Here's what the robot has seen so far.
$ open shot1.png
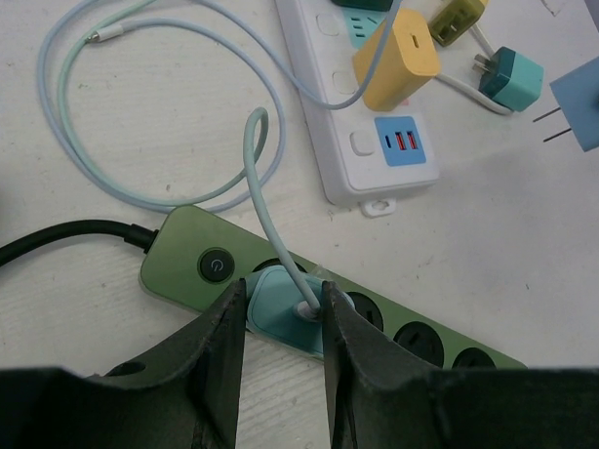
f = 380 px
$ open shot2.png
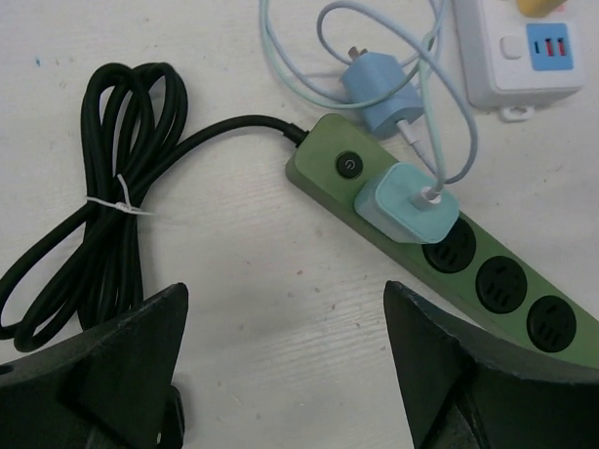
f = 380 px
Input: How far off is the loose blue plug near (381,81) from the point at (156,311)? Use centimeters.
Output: As the crow flies, the point at (156,311) to the loose blue plug near (381,81) is 18.0 centimeters.
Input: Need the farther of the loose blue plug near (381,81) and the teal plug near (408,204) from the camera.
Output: Looking at the loose blue plug near (381,81) and the teal plug near (408,204), the one further back is the loose blue plug.
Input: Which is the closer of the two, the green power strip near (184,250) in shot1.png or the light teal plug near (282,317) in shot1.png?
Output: When the green power strip near (184,250) in shot1.png and the light teal plug near (282,317) in shot1.png are compared by distance to the camera, the closer is the light teal plug.
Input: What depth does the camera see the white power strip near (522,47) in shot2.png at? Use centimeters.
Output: Relative to the camera, the white power strip near (522,47) in shot2.png sits at a depth of 24.9 centimeters.
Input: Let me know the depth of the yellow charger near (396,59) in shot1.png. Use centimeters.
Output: The estimated depth of the yellow charger near (396,59) in shot1.png from the camera is 20.7 centimeters.
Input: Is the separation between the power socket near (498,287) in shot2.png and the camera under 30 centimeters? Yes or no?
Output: yes
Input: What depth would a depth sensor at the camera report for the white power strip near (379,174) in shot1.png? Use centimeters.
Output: From the lens, the white power strip near (379,174) in shot1.png is about 23.1 centimeters away.
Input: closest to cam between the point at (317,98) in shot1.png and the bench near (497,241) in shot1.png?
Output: Between the point at (317,98) in shot1.png and the bench near (497,241) in shot1.png, the one more in the foreground is the point at (317,98) in shot1.png.
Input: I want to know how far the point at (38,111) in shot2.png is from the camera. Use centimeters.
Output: Relative to the camera, the point at (38,111) in shot2.png sits at a depth of 22.2 centimeters.
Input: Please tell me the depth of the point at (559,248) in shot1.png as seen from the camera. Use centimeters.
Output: From where the picture was taken, the point at (559,248) in shot1.png is about 33.4 centimeters away.
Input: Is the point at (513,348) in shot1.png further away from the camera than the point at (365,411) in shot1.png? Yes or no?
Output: yes
